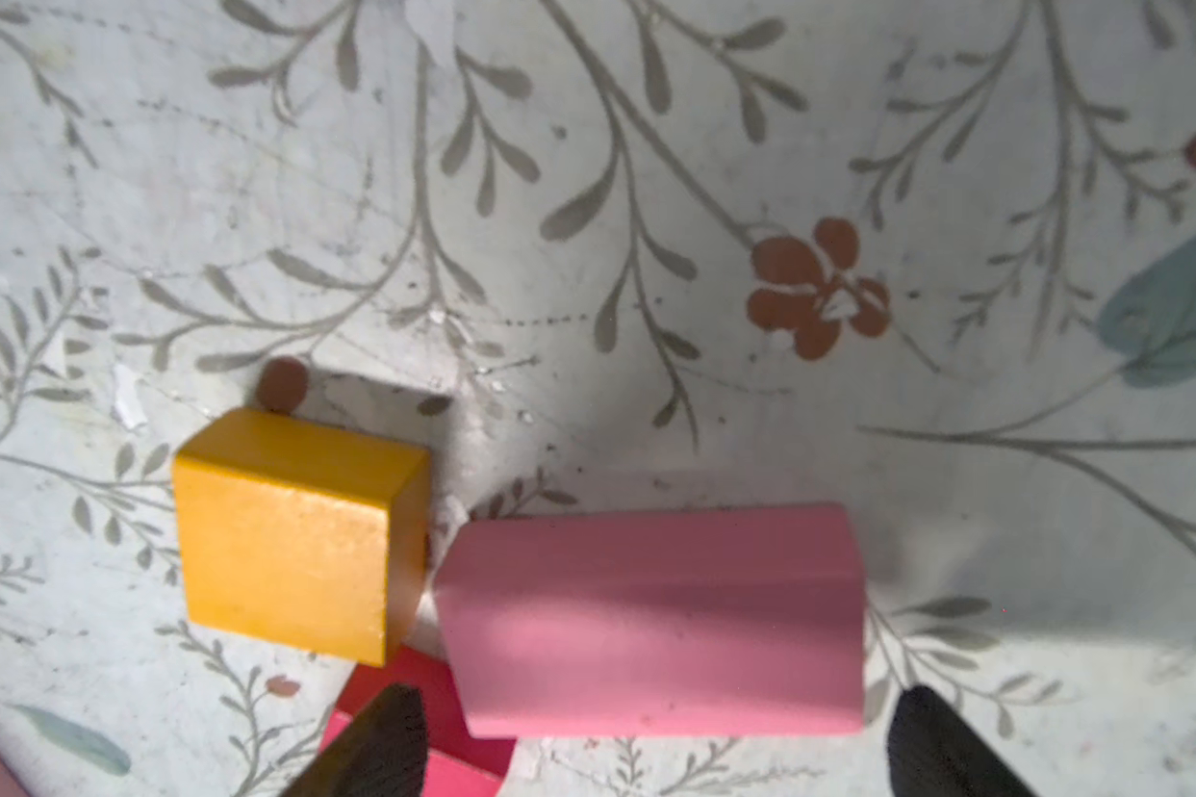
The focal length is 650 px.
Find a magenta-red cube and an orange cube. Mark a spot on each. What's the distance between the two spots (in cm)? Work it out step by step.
Magenta-red cube: at (448, 747), depth ≈ 10.5 cm
Orange cube: at (292, 532), depth ≈ 9.0 cm
Gap across the image ≈ 4.0 cm
Depth gap = 10.5 - 9.0 = 1.5 cm
Straight-line distance = sqrt(gap across the image^2 + depth gap^2) = sqrt(4.0^2 + 1.5^2) = 4.3 cm
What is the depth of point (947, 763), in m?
0.080
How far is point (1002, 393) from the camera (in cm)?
9.0
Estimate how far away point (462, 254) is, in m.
0.089
